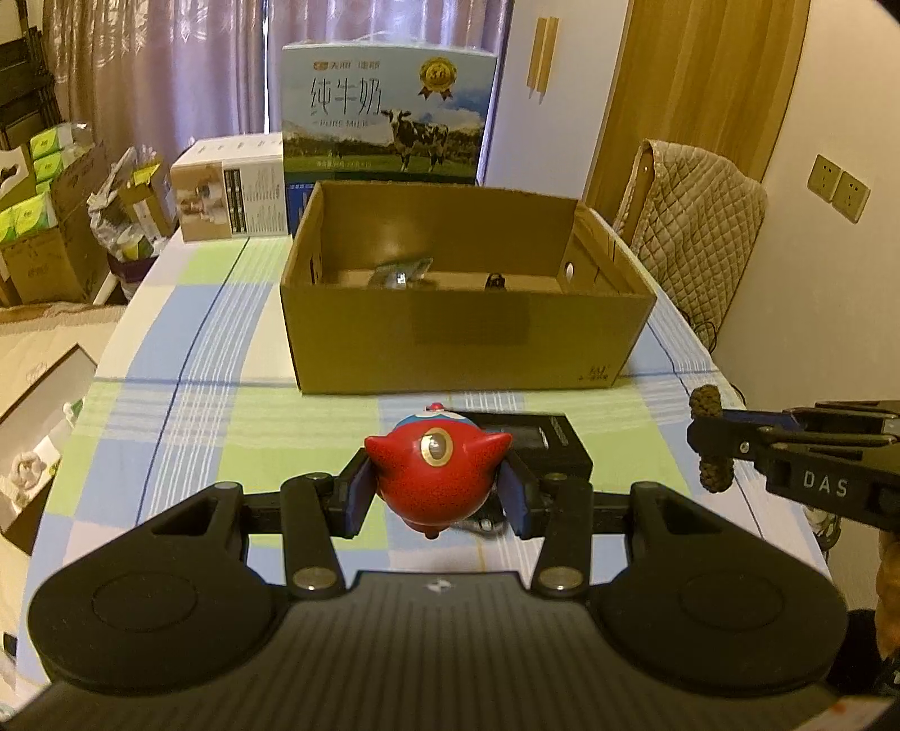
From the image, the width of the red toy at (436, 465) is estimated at 1.8 inches.
